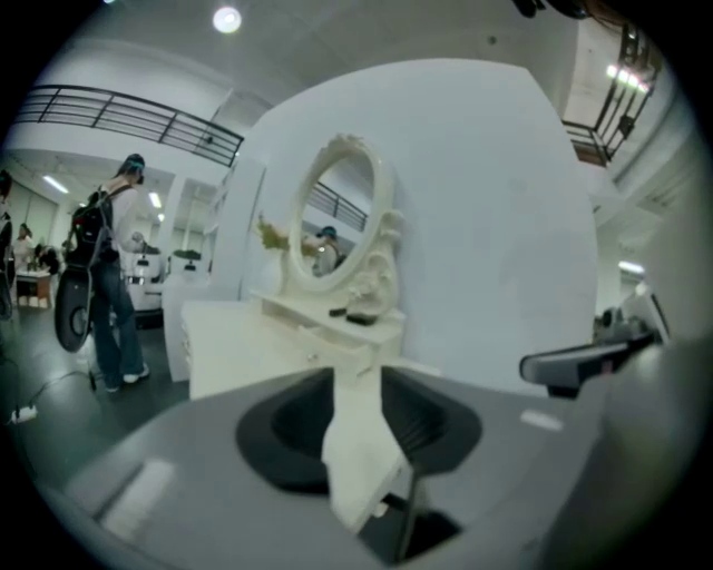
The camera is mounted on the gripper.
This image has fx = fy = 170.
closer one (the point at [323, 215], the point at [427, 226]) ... the point at [427, 226]
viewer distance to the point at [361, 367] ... 328 mm
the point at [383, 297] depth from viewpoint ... 462 mm
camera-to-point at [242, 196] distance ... 1164 mm
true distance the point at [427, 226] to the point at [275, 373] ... 539 mm
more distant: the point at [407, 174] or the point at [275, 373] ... the point at [407, 174]
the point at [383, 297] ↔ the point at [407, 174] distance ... 442 mm
